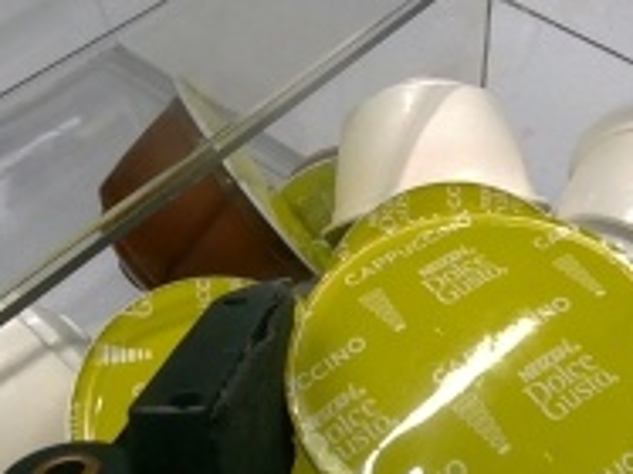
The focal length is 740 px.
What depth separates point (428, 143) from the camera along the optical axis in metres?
0.154

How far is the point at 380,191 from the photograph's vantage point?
15.3 centimetres

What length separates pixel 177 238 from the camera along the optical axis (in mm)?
149

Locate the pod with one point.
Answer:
[492,380]

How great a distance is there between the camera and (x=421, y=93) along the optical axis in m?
0.165

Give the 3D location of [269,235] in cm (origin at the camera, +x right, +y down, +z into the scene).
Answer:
(-0.9, 0.0, 14.7)

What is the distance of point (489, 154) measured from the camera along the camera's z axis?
0.500 feet

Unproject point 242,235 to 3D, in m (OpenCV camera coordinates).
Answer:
(-0.014, 0.000, 0.146)

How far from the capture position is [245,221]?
146 mm

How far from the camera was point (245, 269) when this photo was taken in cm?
14.6

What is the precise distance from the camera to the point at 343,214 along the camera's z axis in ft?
0.526
